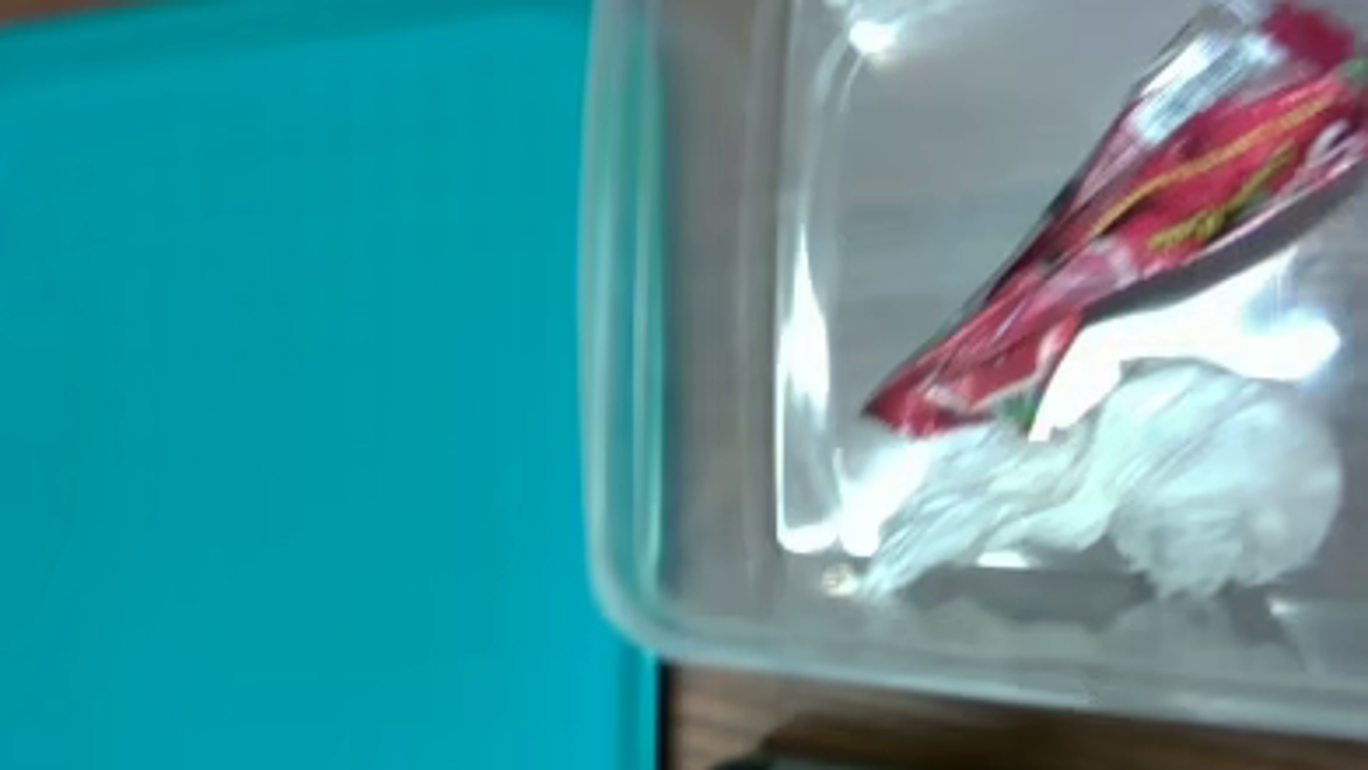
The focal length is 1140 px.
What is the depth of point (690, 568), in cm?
32.4
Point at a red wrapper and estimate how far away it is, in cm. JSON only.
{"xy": [1156, 183], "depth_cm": 25.7}
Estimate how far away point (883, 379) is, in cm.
30.7
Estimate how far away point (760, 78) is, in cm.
31.9
